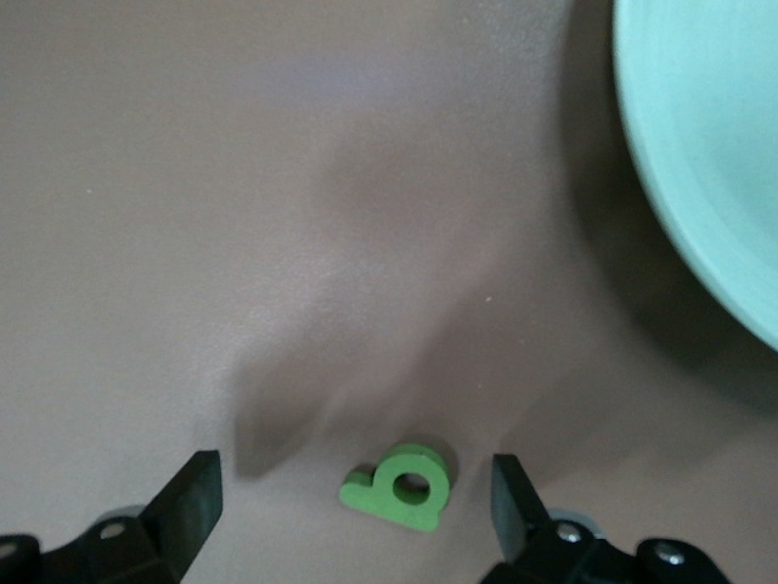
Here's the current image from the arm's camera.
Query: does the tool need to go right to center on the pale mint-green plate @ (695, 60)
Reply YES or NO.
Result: YES
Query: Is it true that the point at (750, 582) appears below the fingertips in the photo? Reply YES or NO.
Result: YES
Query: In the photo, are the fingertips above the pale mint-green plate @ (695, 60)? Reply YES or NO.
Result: NO
